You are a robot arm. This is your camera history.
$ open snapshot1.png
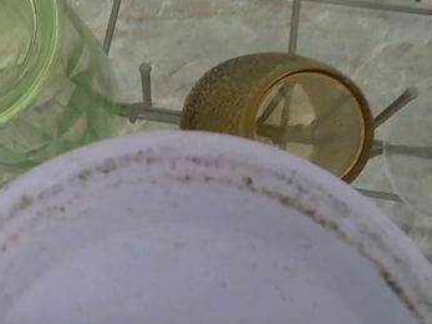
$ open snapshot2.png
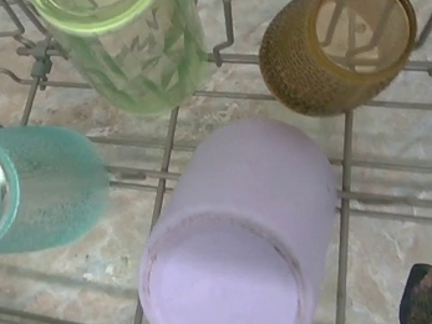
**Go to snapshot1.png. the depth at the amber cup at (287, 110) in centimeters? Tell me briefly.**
Estimated at 18.3 cm.

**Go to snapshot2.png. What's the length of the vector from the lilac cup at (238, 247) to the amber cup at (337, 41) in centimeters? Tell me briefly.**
About 11.3 cm.

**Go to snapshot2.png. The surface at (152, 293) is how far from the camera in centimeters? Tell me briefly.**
Estimated at 17.3 cm.

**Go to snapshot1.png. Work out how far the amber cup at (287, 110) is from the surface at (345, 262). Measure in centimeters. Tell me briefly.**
Roughly 12.1 cm in a straight line.

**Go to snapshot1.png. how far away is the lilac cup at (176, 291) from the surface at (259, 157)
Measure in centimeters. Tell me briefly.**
Roughly 2.1 cm in a straight line.

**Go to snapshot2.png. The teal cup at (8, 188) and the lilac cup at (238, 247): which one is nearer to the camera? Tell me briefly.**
The nearer one is the lilac cup.

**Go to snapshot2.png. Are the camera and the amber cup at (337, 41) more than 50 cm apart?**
no

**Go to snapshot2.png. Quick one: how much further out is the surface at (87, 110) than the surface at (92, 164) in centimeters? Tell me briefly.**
Around 8.6 cm, I think.

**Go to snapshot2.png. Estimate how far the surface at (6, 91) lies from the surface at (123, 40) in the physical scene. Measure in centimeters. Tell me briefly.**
Around 23.1 cm.

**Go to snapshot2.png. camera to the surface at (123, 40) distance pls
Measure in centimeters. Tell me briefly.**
I'd estimate 19.7 cm.

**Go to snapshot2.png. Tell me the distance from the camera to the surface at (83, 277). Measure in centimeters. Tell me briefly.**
32.9 cm, roughly.

